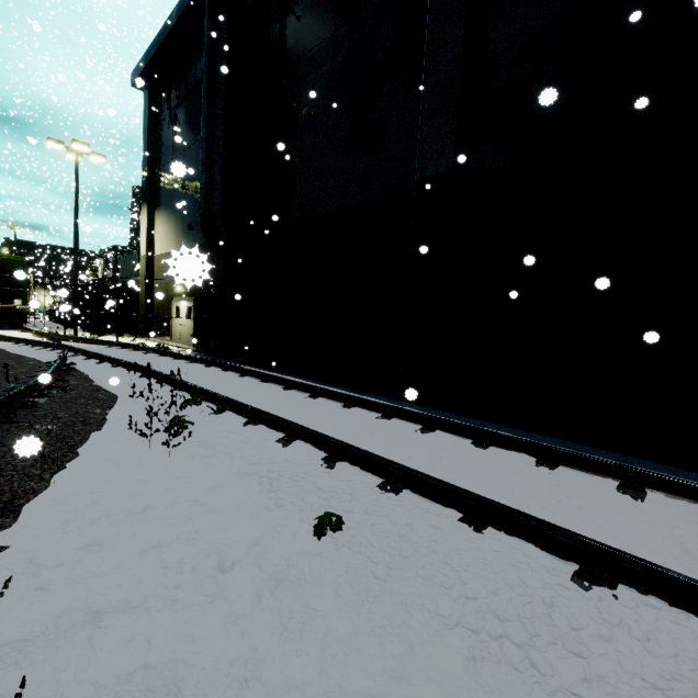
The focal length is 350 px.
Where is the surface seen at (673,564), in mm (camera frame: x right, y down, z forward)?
(2360, 1575, 2547)

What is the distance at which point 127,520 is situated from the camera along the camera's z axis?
2866mm

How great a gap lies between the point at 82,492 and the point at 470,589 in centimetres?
341

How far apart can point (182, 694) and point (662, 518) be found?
3.98m

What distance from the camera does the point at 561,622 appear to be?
6.62 feet

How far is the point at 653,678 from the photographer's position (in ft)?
5.60

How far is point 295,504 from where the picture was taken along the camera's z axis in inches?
128

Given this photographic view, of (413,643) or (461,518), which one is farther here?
(461,518)

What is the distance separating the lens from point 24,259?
19529mm

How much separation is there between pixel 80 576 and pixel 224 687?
1285 mm

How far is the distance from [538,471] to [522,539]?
1734mm

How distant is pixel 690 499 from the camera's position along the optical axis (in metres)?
3.56

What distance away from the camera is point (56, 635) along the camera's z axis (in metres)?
1.82

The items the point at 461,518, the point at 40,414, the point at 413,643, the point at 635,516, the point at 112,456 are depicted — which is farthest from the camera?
the point at 40,414

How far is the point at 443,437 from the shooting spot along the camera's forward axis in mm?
5224

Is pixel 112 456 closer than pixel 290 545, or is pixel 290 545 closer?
pixel 290 545

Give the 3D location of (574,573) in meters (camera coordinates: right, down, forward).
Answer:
(1.52, 1.52, 2.36)

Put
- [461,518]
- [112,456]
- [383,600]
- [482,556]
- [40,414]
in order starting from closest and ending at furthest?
1. [383,600]
2. [482,556]
3. [461,518]
4. [112,456]
5. [40,414]

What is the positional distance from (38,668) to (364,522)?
2.05 meters

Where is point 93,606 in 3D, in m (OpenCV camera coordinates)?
(-1.47, 1.49, 2.02)

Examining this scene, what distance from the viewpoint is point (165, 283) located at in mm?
20146

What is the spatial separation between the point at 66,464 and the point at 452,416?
611 cm

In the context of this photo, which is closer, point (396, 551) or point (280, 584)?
point (280, 584)
